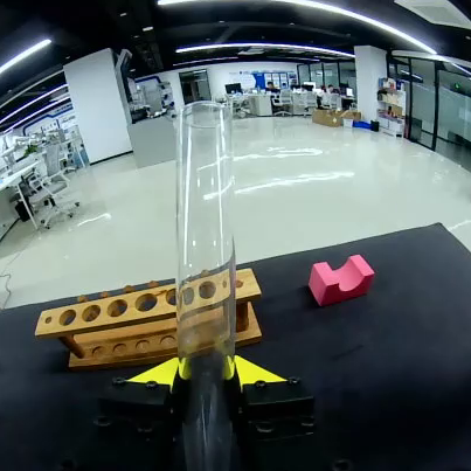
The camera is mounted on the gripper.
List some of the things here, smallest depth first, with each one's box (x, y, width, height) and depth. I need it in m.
1. pink block: [309, 255, 66, 51], 0.272 m
2. wooden test tube rack: [35, 269, 227, 100], 0.286 m
3. office chair: [27, 144, 52, 85], 2.434 m
4. cardboard box: [312, 109, 32, 18], 4.444 m
5. office chair: [292, 91, 25, 26], 5.058 m
6. white desk: [244, 93, 28, 24], 5.204 m
7. office chair: [271, 89, 21, 27], 5.243 m

